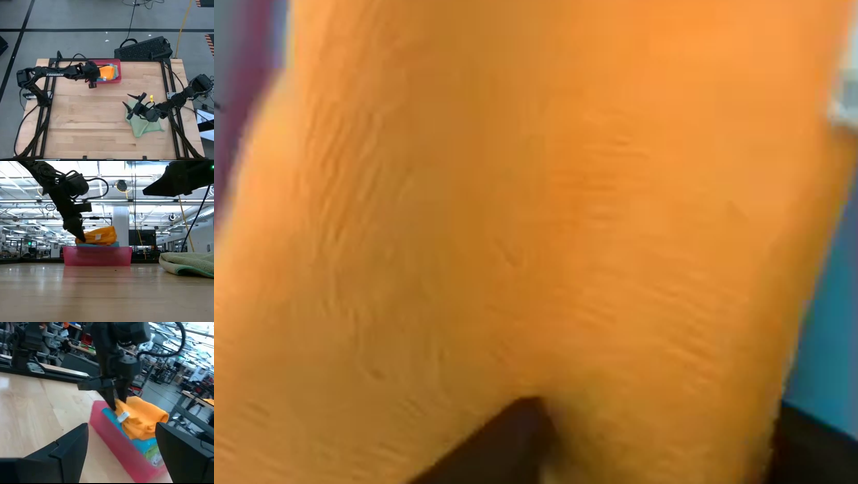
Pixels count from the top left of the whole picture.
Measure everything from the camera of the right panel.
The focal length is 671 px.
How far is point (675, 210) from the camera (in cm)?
9.2
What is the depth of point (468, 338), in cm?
10.2
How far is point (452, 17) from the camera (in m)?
0.095
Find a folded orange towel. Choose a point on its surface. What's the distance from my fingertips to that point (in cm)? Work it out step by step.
Where the fingertips would meet: pixel (650, 431), depth ≈ 11.0 cm
Folded orange towel: pixel (541, 226), depth ≈ 9.9 cm
Ahead = object depth - fingertip depth = 9.9 - 11.0 = -1.1 cm
Right of the fingertips ≈ -1.7 cm
Down from the fingertips ≈ -3.2 cm
Total distance = sqrt(ahead^2 + right^2 + down^2) = sqrt((-1.1)^2 + (-1.7)^2 + (-3.2)^2) = 3.8 cm
